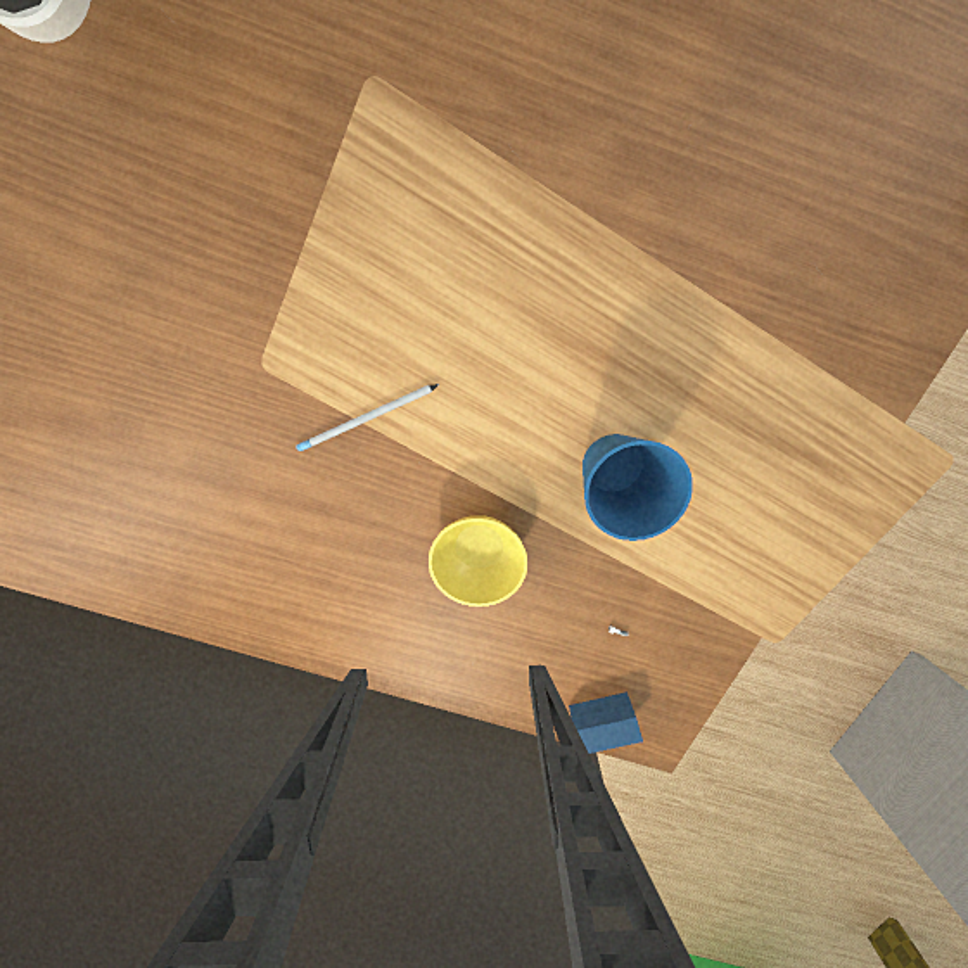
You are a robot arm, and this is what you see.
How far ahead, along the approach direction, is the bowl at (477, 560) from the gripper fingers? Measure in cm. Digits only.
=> 29.7
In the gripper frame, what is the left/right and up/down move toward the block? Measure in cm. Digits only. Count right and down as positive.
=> +14.4, +30.4
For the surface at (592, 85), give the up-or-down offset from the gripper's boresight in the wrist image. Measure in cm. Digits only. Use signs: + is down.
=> -26.1
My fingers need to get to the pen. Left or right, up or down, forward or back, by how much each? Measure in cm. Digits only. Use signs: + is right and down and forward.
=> -9.1, -2.0, +29.6
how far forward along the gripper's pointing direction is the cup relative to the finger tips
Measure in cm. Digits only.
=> 28.3
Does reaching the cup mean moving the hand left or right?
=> right
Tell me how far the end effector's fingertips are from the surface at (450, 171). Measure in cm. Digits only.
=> 36.4
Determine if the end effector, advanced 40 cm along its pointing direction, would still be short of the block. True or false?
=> false
